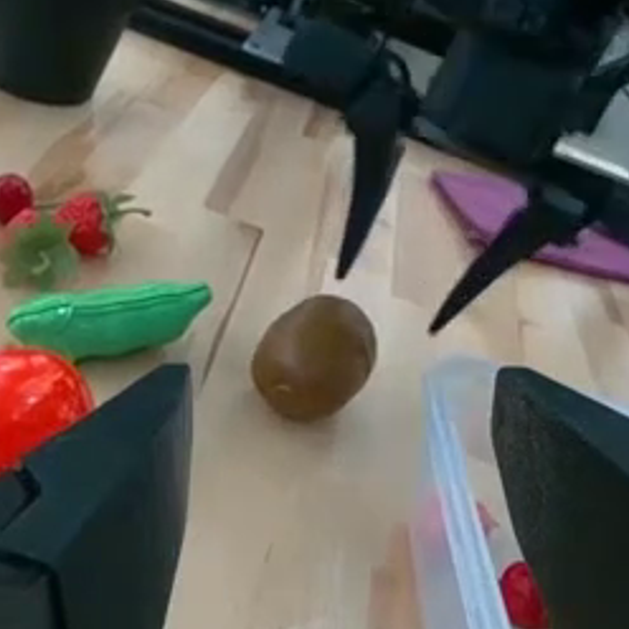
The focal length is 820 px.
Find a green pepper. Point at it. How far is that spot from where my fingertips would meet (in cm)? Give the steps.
Where the fingertips would meet: pixel (347, 402), depth ≈ 11.0 cm
Green pepper: pixel (115, 320), depth ≈ 36.4 cm
Ahead = object depth − fingertip depth = 36.4 − 11.0 = 25.4 cm
Right of the fingertips ≈ -7.9 cm
Down from the fingertips ≈ 0.8 cm
Straight-line distance = √(ahead² + right² + down²) = √(25.4² + (-7.9)² + 0.8²) = 26.6 cm
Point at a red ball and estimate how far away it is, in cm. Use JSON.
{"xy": [13, 402], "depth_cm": 28.1}
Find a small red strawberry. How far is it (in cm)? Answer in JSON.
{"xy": [6, 188], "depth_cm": 43.0}
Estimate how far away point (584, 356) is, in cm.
52.9
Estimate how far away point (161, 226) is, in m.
0.486
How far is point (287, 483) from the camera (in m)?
0.346
